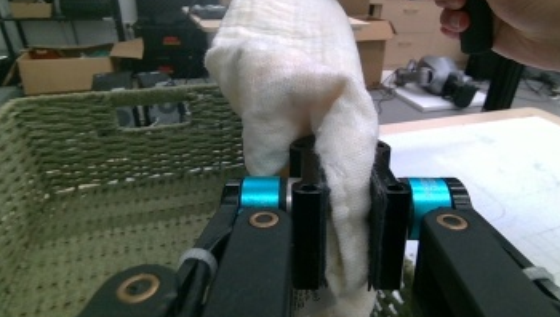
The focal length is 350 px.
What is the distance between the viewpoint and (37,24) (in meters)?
2.739

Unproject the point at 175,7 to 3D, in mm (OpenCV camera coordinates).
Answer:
(-806, -1170, 2700)

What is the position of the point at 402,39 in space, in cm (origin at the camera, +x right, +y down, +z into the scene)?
(108.3, -105.4, 297.1)

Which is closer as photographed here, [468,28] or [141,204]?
[468,28]

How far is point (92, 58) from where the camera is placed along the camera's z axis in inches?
88.20

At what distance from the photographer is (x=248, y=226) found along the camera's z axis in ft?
0.229

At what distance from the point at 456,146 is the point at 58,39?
3.183m

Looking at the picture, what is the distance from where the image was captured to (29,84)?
2.199 m

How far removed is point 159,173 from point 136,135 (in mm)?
55

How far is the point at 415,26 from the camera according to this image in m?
2.943

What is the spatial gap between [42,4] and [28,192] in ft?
8.951

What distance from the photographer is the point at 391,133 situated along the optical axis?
23.15 inches

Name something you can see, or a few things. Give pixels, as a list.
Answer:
- cloth (300, 77)

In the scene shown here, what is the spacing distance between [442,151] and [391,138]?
0.082 m

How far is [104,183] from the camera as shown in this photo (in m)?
0.424

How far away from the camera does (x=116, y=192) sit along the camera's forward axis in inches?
16.25

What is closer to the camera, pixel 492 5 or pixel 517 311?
pixel 517 311
